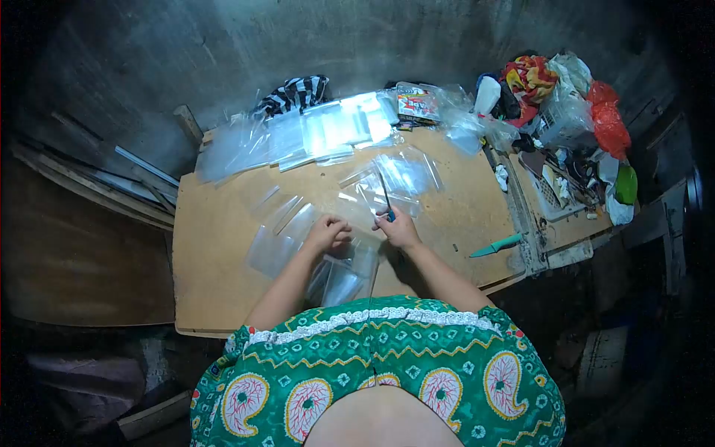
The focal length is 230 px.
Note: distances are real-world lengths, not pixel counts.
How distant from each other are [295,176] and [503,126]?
68.3 cm

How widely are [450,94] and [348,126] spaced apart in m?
0.42

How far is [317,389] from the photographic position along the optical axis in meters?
0.18

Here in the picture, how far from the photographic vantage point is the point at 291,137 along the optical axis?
2.126 ft

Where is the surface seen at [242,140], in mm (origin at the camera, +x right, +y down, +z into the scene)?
(-353, -269, 655)

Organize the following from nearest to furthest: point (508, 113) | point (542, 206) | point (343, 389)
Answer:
point (343, 389), point (542, 206), point (508, 113)

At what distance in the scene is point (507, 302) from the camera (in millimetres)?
1178

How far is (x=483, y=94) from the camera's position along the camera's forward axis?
1.879 feet

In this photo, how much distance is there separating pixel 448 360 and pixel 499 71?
0.93 metres

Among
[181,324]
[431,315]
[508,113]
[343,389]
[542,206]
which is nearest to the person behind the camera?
[343,389]

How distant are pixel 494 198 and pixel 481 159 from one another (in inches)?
5.28

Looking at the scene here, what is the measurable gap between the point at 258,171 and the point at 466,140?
650 millimetres

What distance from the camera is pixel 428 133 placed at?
651mm

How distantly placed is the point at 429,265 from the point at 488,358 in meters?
0.23

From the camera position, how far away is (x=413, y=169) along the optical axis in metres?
0.60

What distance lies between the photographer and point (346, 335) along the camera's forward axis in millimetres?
236

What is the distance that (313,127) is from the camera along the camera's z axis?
0.64 metres

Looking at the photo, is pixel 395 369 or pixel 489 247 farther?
pixel 489 247

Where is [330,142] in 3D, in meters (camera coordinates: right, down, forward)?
(-0.057, -0.228, 0.619)

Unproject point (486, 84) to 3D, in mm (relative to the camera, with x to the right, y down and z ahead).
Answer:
(451, -460, 560)

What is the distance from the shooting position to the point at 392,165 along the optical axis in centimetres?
60.6

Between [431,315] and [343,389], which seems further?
[431,315]
